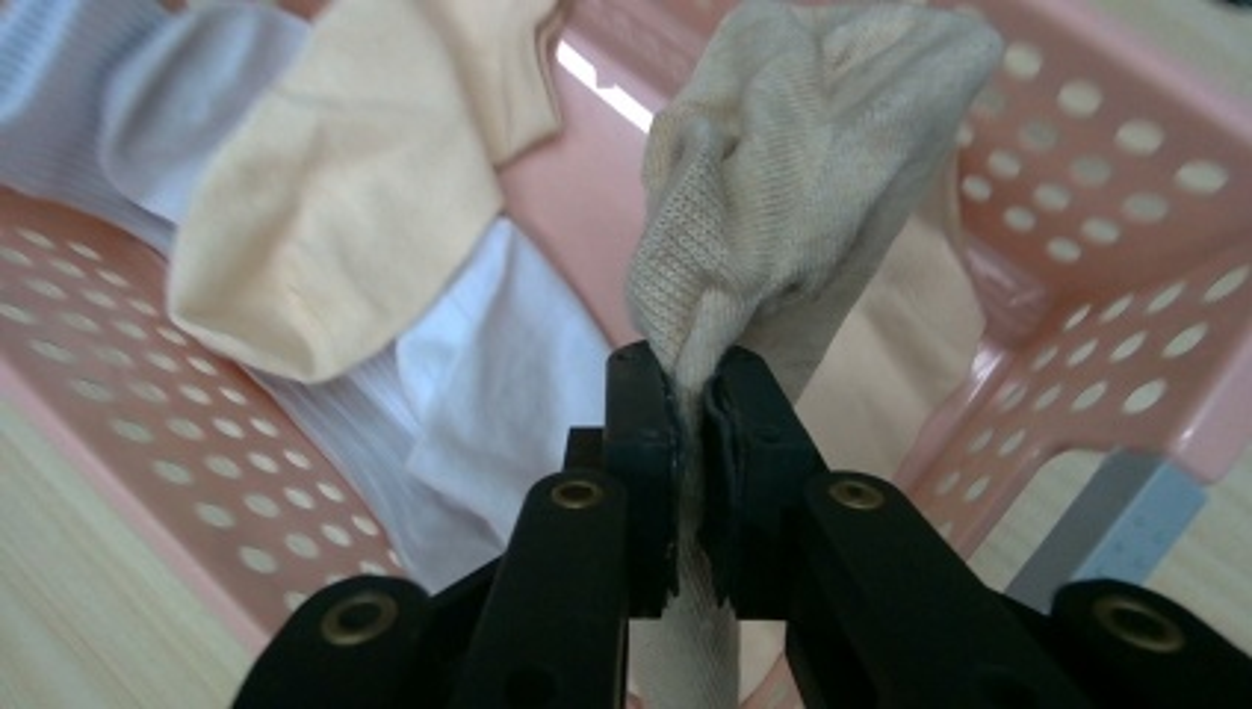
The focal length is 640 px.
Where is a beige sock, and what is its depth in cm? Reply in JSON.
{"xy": [346, 205], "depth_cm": 20.3}
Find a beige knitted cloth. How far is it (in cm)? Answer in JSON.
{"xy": [801, 137], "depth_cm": 9.0}
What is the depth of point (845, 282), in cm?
9.9
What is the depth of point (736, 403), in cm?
8.1
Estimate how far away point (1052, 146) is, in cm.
15.7
